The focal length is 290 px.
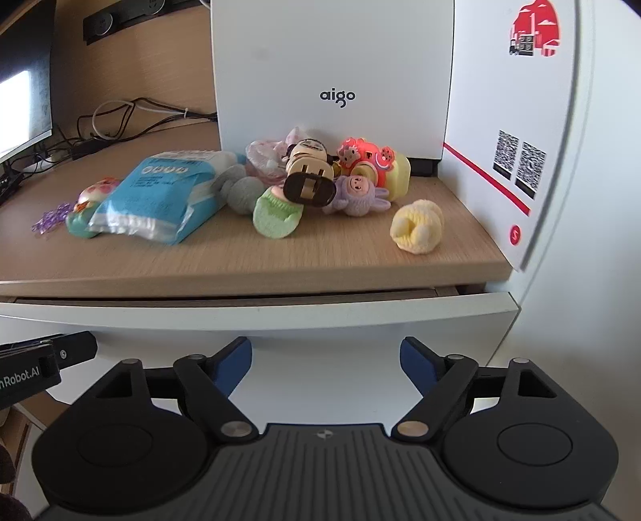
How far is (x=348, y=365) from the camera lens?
14.9cm

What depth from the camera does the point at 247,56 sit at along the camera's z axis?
0.188 m

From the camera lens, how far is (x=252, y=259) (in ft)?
0.549

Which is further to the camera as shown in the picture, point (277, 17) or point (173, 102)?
point (173, 102)

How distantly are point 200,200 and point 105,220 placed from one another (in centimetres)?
7.0

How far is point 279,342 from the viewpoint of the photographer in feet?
0.447

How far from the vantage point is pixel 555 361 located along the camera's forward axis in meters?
0.124

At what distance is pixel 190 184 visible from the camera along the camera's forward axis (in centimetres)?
18.0

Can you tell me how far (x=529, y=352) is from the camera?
0.484 feet

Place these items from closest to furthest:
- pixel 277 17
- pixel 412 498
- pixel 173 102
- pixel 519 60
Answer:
1. pixel 412 498
2. pixel 519 60
3. pixel 277 17
4. pixel 173 102

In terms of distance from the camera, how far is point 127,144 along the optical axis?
0.488m

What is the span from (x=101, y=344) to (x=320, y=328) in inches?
4.90

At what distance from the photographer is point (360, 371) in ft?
0.501

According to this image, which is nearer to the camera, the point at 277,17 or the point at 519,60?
the point at 519,60

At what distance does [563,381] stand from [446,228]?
0.122m

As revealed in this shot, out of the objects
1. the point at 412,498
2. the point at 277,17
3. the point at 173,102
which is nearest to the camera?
the point at 412,498

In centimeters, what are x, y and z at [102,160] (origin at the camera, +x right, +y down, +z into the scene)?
(-40.5, -20.5, 41.0)

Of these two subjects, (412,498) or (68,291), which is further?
(68,291)

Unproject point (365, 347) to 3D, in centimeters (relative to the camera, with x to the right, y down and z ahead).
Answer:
(1.7, 3.4, 14.2)

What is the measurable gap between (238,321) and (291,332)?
0.081 feet

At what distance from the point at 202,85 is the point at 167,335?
0.618m

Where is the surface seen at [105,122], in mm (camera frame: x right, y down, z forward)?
(-528, -359, 512)
